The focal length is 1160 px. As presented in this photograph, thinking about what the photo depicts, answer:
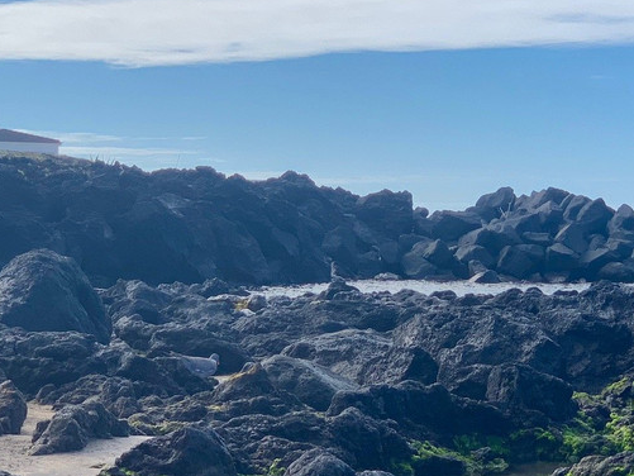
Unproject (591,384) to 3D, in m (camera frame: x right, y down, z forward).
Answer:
(6.24, 3.33, 26.18)

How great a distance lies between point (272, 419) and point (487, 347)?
270 inches

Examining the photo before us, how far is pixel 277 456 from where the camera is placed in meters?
18.2

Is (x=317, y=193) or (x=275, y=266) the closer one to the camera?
(x=275, y=266)

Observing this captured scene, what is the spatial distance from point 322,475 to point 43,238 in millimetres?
46611

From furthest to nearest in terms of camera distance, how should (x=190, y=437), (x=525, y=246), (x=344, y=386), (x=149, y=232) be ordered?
(x=525, y=246) → (x=149, y=232) → (x=344, y=386) → (x=190, y=437)

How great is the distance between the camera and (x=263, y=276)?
62443 mm

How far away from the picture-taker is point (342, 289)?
37.3 meters

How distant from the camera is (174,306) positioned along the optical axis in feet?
129

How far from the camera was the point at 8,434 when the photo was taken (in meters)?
20.9

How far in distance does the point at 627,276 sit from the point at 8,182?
3533cm

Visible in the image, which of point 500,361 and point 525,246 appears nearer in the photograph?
point 500,361

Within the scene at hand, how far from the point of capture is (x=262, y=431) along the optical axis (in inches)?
768

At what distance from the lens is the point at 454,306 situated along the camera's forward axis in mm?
29542

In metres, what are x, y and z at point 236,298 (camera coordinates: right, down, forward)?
(-3.13, 2.34, 45.71)

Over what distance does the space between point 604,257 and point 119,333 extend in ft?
145

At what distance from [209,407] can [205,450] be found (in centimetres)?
541

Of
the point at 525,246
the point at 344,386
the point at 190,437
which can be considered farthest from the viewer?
the point at 525,246

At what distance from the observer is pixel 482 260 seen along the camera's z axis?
69.8 m

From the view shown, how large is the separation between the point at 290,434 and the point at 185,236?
4205cm

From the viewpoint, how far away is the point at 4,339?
90.1 feet

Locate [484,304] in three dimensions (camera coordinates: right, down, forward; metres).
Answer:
(4.78, 1.91, 33.11)
